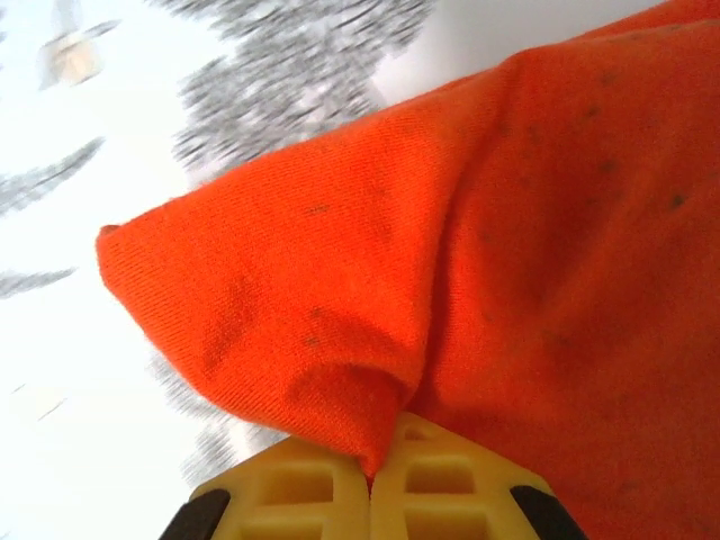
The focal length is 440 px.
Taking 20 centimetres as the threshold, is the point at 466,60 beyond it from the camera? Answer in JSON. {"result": false}
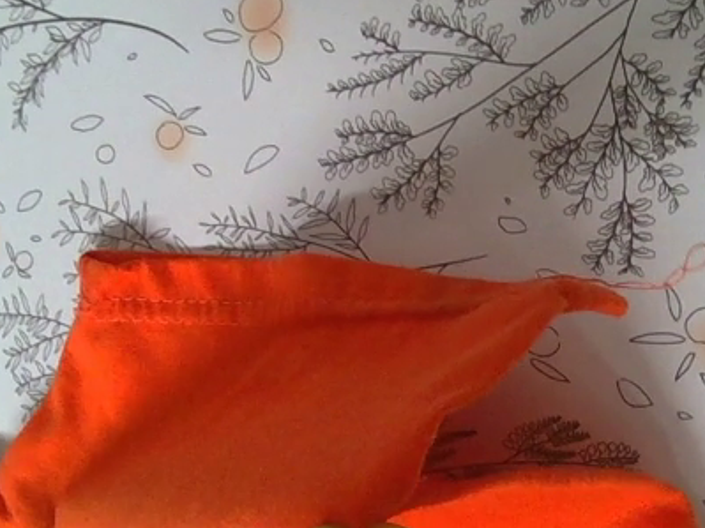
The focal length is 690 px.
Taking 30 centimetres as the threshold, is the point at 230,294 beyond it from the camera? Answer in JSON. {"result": false}
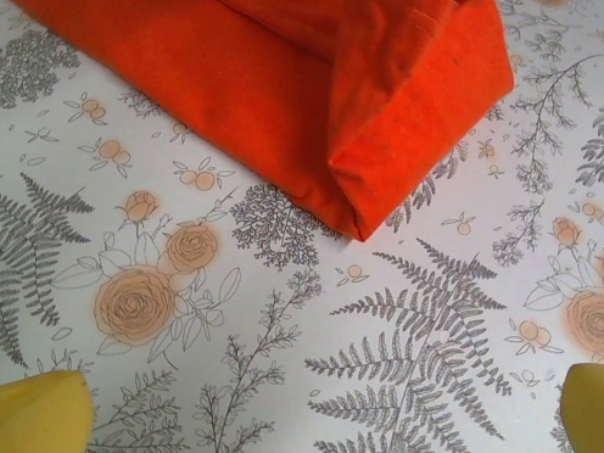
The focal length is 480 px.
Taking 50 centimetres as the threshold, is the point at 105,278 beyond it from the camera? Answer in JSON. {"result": false}
